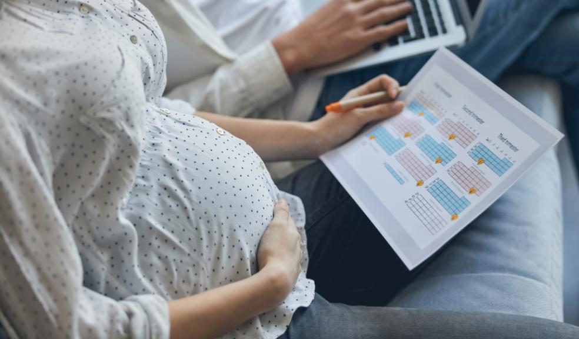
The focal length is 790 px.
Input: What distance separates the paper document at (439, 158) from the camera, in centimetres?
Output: Looks like 114.2 centimetres.
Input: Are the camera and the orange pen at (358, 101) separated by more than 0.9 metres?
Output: yes
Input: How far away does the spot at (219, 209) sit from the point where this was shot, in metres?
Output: Close to 1.041 metres.
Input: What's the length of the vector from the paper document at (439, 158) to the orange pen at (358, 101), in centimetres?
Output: Looks like 17.6 centimetres.
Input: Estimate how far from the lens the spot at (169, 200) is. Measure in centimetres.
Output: Somewhere near 102.4 centimetres.
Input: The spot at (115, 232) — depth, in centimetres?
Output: Approximately 97.6 centimetres.
